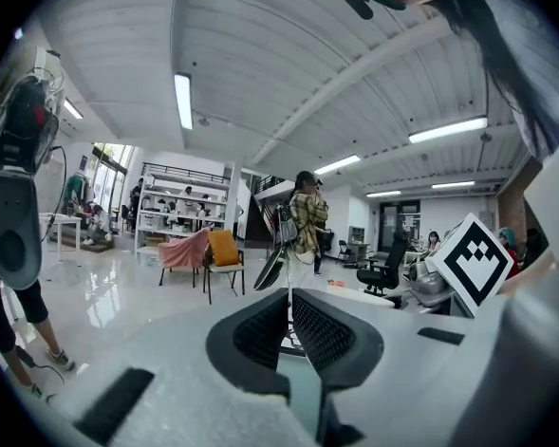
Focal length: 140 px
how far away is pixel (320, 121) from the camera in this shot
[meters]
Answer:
~2.07 m.
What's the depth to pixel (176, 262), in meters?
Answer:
~1.76 m.
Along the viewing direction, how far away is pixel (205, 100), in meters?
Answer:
~1.74 m.
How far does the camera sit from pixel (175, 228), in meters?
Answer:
~2.86 m.
